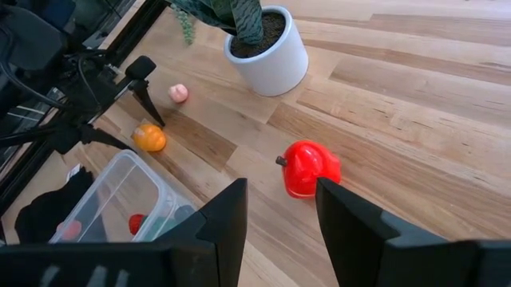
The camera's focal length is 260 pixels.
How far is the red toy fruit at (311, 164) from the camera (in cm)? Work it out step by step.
Actual size: about 5.4 cm
Edges: (284, 179), (332, 154)
Apparent size = sqrt((332 - 284)^2 + (179 - 154)^2) = 54 px
Distance = focal length * actual size / apparent size = 260 * 5.4 / 54 = 26.0 cm
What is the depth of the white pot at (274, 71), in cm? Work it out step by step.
Actual size: about 8.8 cm
Edges: (243, 76), (298, 31)
Apparent size = sqrt((298 - 243)^2 + (76 - 31)^2) = 71 px
Distance = focal length * actual size / apparent size = 260 * 8.8 / 71 = 32.2 cm
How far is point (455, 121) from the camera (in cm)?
25.1
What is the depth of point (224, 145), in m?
0.371
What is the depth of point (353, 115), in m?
0.302
